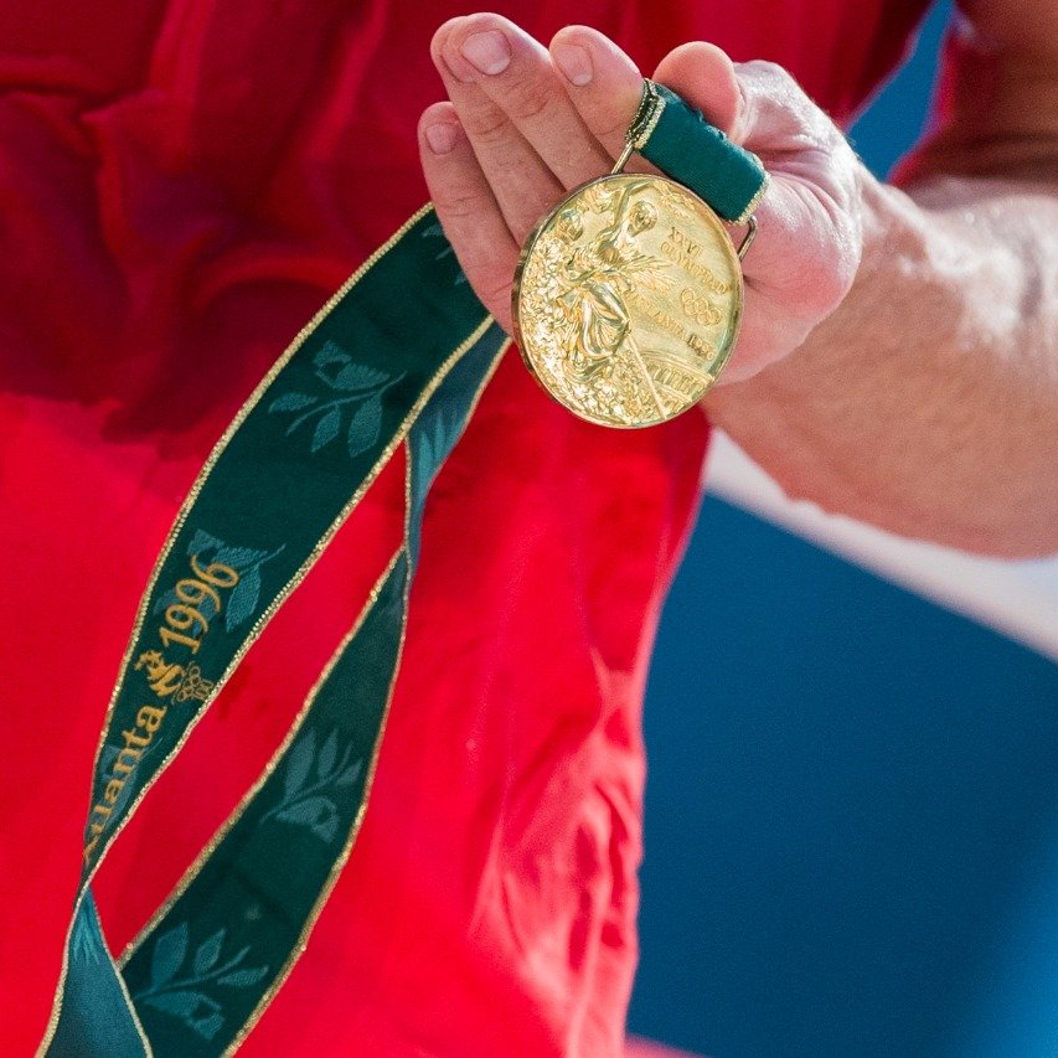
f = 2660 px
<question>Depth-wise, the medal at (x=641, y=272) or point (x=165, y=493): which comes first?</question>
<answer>the medal at (x=641, y=272)</answer>
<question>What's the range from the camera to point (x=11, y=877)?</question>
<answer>875mm</answer>
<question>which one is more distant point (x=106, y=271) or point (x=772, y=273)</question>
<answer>point (x=106, y=271)</answer>
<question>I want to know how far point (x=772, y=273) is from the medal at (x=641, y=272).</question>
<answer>39mm</answer>
